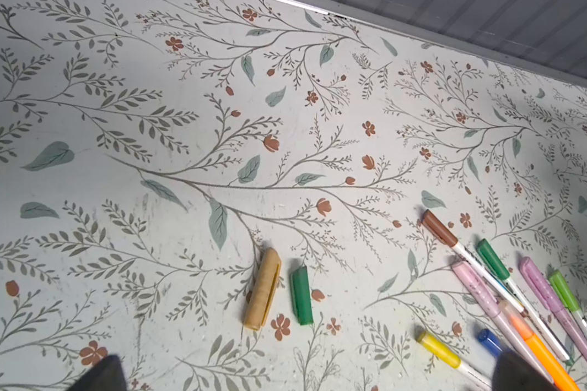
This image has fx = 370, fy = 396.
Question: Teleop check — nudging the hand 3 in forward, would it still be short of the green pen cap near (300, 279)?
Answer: Yes

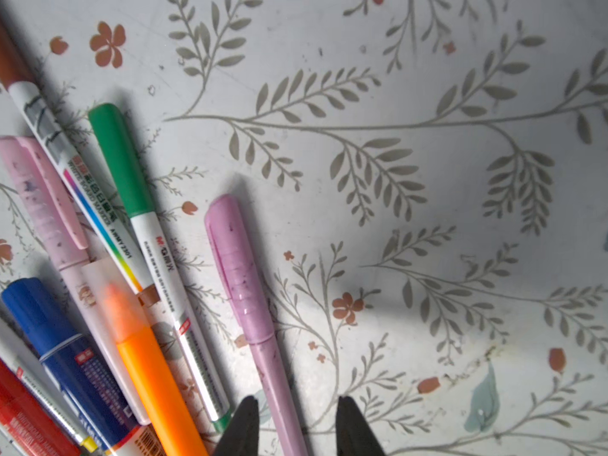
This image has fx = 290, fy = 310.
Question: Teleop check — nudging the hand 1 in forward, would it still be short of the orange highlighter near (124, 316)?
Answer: Yes

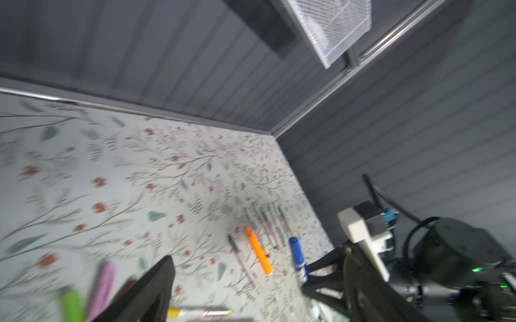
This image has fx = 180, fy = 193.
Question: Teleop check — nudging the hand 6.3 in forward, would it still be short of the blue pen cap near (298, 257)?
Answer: No

